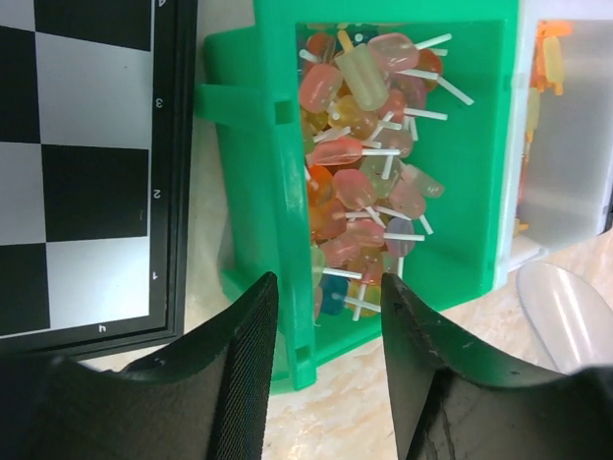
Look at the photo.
(1) Let me know the depth of the green bin near (471, 141). I need it in cm. Just the number.
Solution: 19.9
(2) From the camera's point of view, is point (306, 24) or point (371, 366) farther away?
Solution: point (371, 366)
(3) Quick one: depth of point (213, 82), in cm? Just the number.
Solution: 18.0
